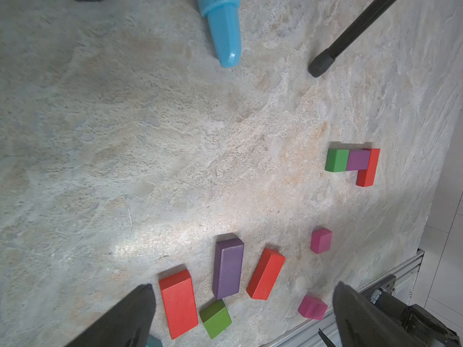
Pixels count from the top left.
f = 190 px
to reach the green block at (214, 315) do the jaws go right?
no
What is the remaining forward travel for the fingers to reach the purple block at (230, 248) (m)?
0.092 metres.
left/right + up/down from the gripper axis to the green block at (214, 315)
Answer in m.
The alignment correction needed for the green block at (214, 315) in the tool frame is 0.033 metres to the left and 0.134 metres down.
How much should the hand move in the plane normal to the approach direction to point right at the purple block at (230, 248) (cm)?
Go 1.6 centimetres to the left and 6.5 centimetres down.
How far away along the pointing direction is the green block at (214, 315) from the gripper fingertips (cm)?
Approximately 6.8 centimetres.
